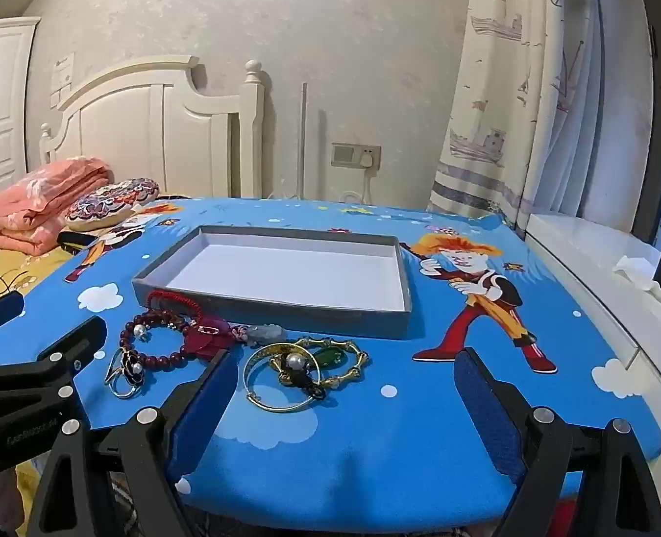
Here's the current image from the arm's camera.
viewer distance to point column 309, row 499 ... 14 centimeters
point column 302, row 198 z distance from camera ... 106 centimeters
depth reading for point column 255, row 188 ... 110 centimeters
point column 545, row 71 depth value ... 35 centimeters
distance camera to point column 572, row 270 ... 34 centimeters
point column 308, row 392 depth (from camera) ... 20 centimeters
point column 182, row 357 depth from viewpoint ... 24 centimeters
